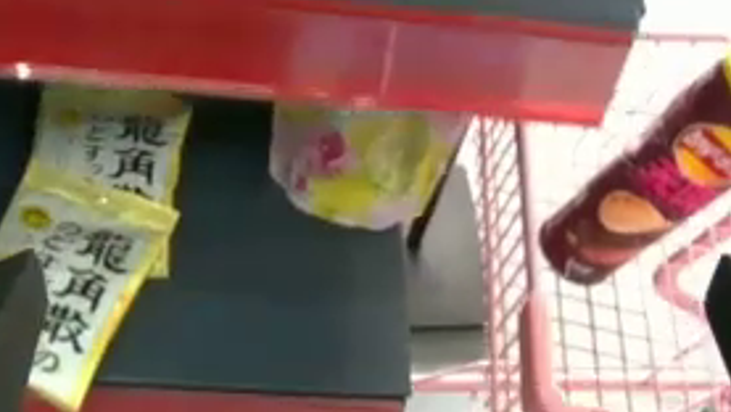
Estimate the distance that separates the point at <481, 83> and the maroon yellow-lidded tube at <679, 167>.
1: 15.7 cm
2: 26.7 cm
2
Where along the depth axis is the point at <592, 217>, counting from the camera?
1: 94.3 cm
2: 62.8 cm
2
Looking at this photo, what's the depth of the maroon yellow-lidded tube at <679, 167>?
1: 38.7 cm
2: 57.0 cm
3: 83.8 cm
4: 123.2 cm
2
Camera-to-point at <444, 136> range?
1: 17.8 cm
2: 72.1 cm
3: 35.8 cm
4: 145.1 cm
2
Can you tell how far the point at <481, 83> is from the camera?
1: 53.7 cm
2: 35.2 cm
2
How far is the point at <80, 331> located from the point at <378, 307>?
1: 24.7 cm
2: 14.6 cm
1
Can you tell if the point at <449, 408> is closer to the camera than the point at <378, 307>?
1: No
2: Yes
1
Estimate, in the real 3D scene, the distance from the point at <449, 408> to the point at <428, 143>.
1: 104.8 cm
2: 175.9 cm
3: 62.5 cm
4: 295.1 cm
3
